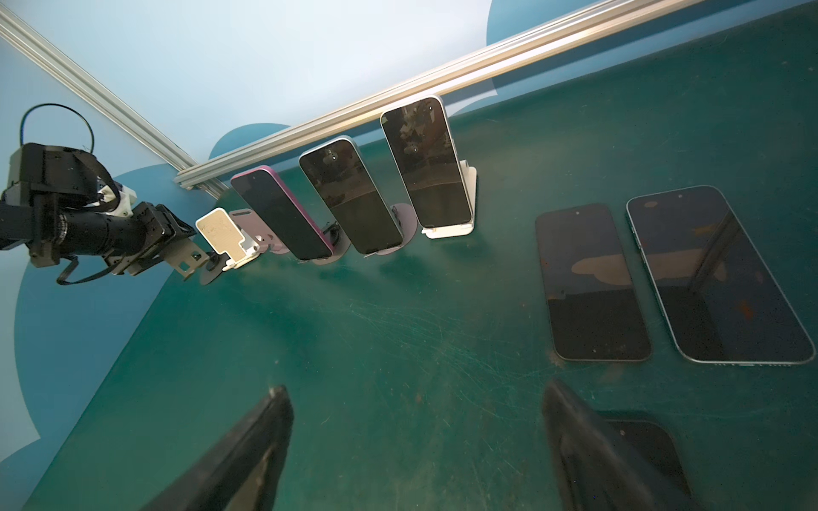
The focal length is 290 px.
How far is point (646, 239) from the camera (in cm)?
26.6
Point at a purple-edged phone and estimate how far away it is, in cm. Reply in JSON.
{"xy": [260, 185], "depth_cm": 34.5}
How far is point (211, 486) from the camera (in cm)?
6.2
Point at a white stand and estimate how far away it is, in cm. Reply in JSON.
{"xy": [461, 229], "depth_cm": 35.9}
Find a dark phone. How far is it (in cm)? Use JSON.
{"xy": [597, 325], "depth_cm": 24.8}
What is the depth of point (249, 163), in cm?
64.2
